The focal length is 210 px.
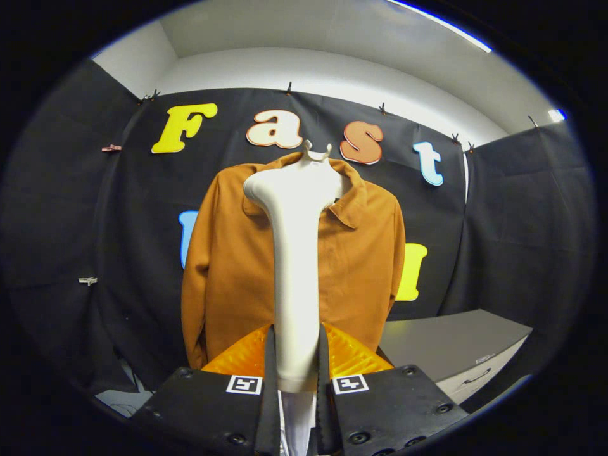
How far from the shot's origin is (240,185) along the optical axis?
1.263 feet

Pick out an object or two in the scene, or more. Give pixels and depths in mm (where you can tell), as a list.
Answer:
- strip light (440, 25)
- white plastic garment steamer (294, 266): 123 mm
- black cloth wall (79, 222)
- flat tabletop (453, 342): 330 mm
- rust-brown long-sleeved jacket (361, 266): 381 mm

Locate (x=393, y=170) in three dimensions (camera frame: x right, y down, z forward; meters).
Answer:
(0.414, -0.311, 0.864)

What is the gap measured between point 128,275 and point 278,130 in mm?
982

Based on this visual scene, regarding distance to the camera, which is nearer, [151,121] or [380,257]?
[380,257]

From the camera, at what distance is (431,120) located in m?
0.950

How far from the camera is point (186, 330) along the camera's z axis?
315 millimetres

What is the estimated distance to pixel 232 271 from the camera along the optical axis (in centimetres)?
35.0

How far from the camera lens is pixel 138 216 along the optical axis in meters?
0.669

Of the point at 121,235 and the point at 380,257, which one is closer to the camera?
the point at 380,257

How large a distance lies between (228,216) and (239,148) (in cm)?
55.4

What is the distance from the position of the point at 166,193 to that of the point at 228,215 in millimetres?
556

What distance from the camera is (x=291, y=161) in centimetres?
41.6

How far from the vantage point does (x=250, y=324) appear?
33.8 centimetres

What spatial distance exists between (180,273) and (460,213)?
55.56 inches

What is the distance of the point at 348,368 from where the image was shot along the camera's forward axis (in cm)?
7.5

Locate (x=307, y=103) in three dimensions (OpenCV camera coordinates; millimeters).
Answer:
(21, -700, 841)

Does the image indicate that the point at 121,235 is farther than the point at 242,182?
Yes
